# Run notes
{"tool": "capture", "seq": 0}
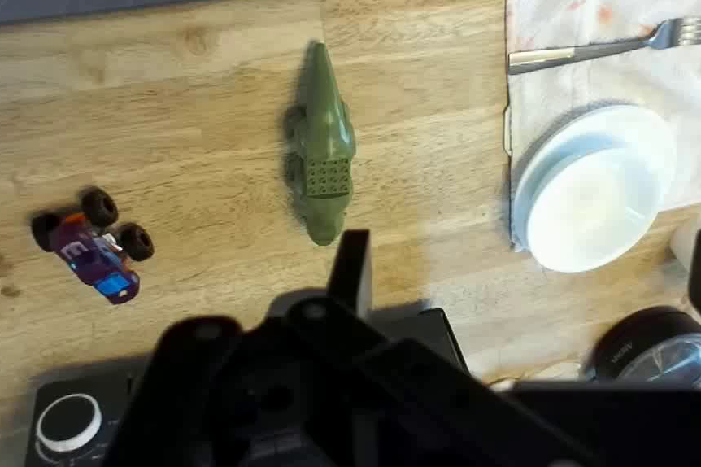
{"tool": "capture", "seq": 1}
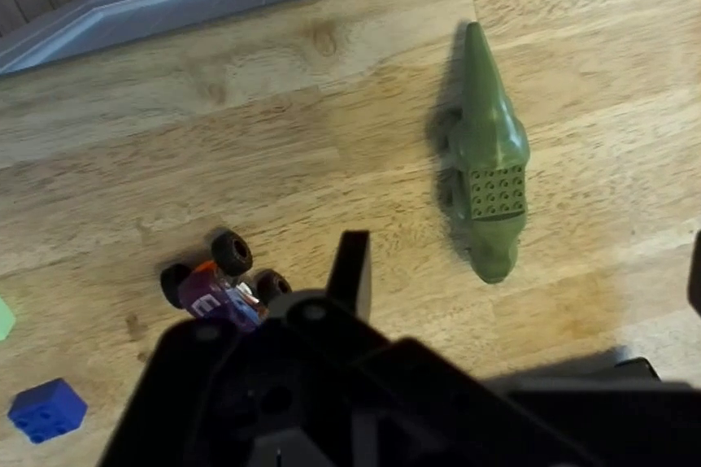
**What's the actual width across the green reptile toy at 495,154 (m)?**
0.047 m

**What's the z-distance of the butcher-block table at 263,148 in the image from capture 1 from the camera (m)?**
0.359 m

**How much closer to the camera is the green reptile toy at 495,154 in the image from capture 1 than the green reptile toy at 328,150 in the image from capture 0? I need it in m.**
0.097 m

